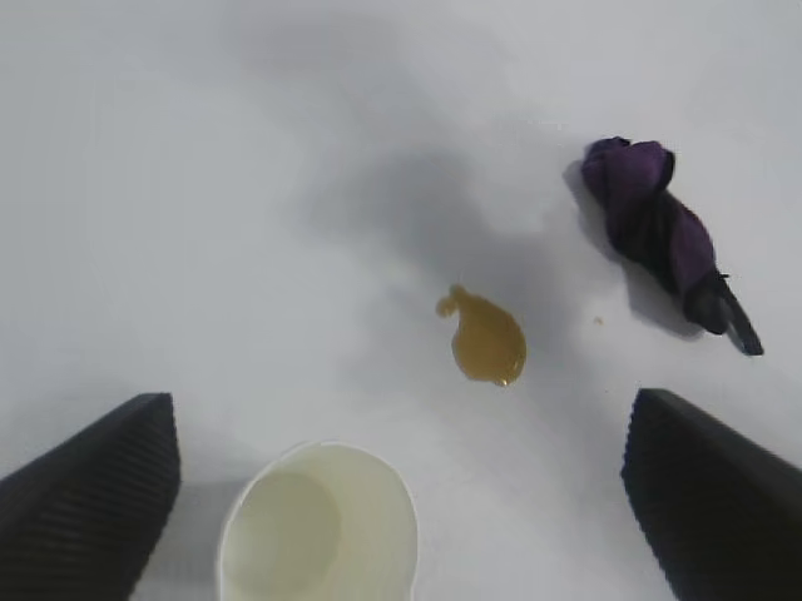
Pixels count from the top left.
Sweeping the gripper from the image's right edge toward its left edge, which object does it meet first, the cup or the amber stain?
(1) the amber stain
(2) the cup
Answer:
1
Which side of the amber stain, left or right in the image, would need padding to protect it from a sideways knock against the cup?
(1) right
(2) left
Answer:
2
